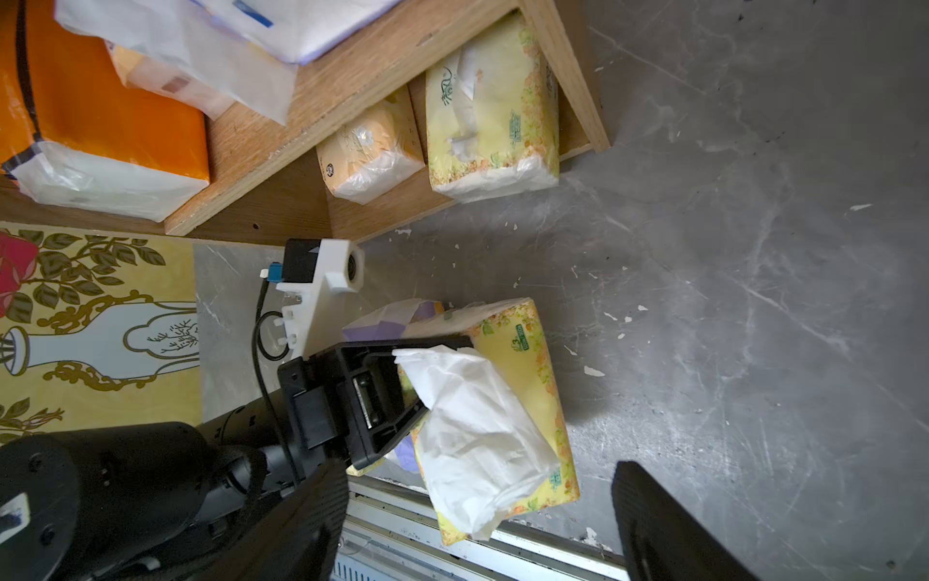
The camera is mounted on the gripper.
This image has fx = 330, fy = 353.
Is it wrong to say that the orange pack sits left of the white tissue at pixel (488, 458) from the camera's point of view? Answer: no
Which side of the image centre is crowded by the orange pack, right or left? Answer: left
